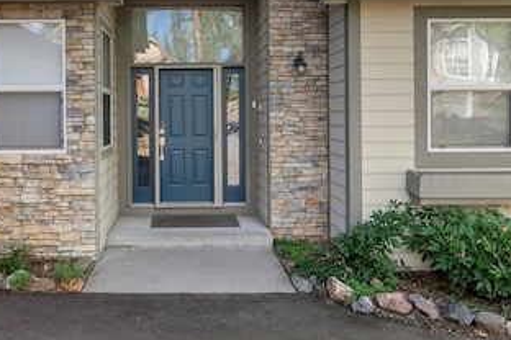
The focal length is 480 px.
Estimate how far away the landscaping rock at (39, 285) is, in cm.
435.2
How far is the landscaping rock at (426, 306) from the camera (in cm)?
385.2
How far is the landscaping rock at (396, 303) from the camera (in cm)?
390.6
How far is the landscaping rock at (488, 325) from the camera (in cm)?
356.6
